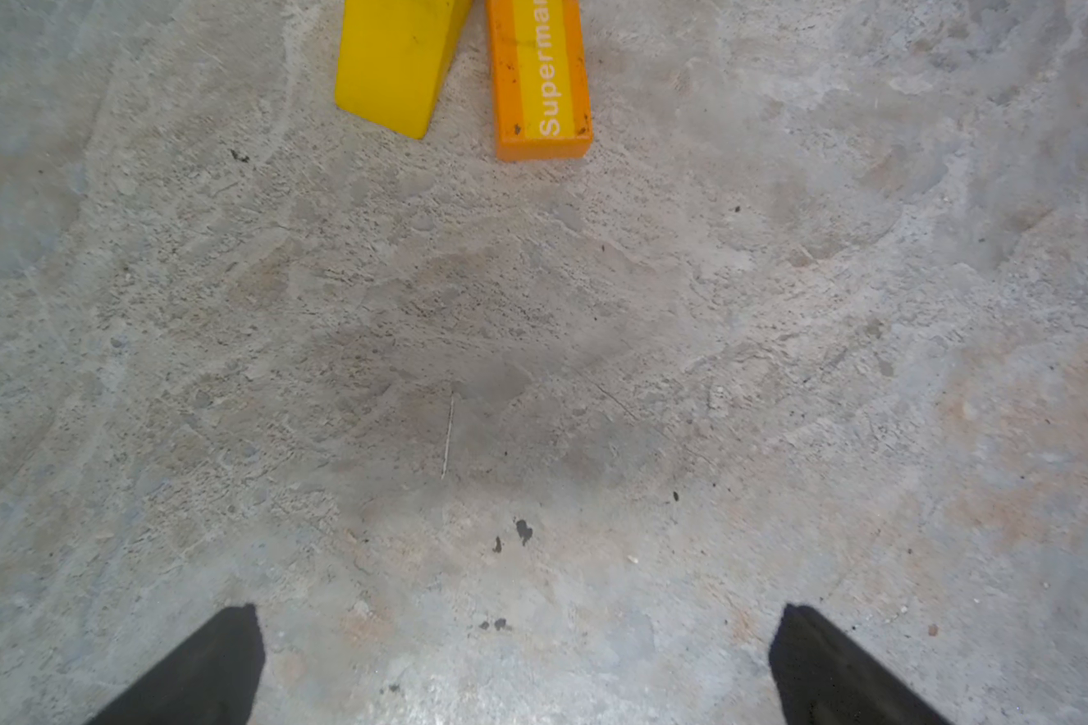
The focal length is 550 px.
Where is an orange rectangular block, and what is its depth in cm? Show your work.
Location: (539, 50)
Endpoints: (491, 57), (582, 50)
Size in the image = √((582 - 491)² + (57 - 50)²) = 91 px
Real size ≈ 2.8 cm
Distance from the camera = focal length · real size / size in the image = 550 · 2.8 / 91 = 16.9 cm
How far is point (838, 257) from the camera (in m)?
0.19
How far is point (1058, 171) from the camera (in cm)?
20.6
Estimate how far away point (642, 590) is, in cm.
17.1
